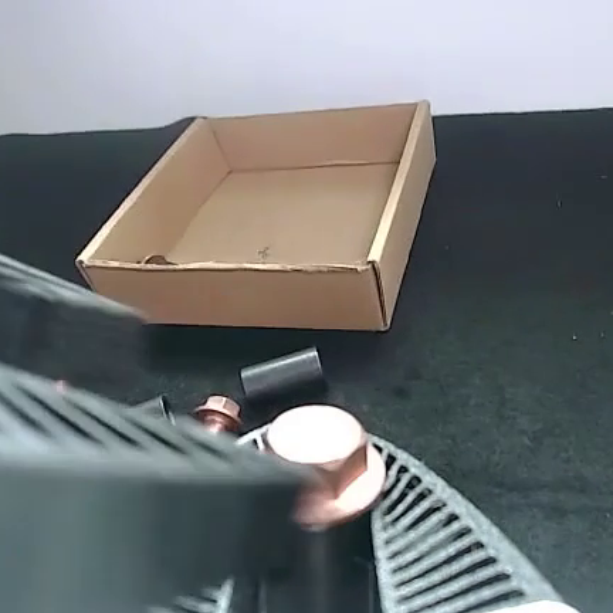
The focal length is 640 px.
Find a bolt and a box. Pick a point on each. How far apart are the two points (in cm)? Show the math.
Bolt: pixel (219, 415), depth: about 25.8 cm
Box: pixel (278, 219), depth: about 37.5 cm
Offset across the image: about 10.2 cm
Depth offset = 37.5 - 25.8 = 11.7 cm
Total distance = sqrt(offset across the image^2 + depth offset^2) = sqrt(10.2^2 + 11.7^2) = 15.5 cm
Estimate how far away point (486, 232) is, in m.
0.337
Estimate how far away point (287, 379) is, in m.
0.269
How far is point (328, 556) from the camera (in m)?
0.101
